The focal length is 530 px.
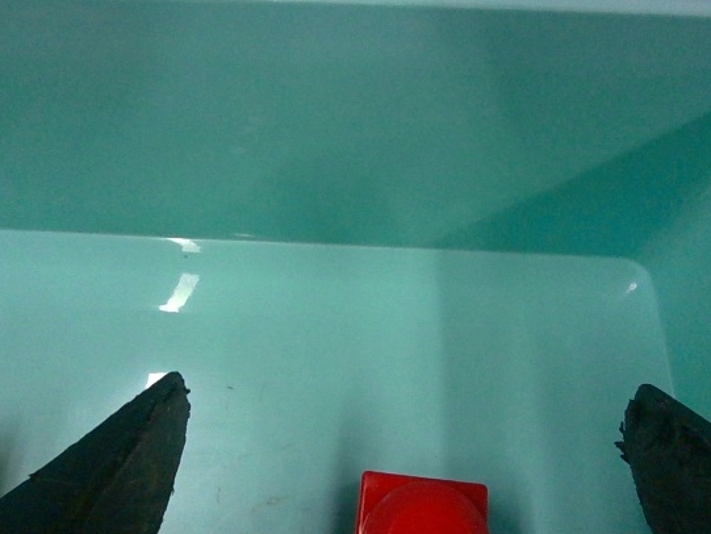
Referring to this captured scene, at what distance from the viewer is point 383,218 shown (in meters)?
0.180

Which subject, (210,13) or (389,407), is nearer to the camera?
(210,13)

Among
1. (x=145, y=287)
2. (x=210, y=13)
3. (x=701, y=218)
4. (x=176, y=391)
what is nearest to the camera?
(x=176, y=391)

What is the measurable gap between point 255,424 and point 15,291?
0.337 feet

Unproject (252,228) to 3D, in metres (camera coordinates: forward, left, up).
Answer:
(0.190, 0.037, 0.014)

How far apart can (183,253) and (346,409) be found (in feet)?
0.275

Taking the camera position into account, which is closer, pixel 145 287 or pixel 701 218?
pixel 701 218

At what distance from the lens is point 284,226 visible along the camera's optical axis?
18.7 centimetres

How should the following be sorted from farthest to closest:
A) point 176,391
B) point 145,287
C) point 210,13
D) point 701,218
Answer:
point 145,287
point 701,218
point 210,13
point 176,391

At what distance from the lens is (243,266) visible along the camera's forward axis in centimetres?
19.3

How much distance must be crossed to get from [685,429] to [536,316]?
10.0cm

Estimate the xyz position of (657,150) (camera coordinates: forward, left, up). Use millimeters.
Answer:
(143, -83, 32)

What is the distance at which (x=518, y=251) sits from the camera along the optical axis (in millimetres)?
192

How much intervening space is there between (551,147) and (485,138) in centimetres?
1.9

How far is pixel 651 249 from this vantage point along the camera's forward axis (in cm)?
18.3

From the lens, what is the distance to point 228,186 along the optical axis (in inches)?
6.68

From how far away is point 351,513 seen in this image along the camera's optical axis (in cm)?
15.7

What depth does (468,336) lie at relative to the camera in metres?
0.180

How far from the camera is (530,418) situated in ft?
0.548

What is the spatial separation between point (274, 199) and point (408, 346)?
6.7 cm

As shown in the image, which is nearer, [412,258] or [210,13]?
[210,13]

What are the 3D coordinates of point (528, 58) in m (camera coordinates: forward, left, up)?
(0.121, -0.040, 0.048)
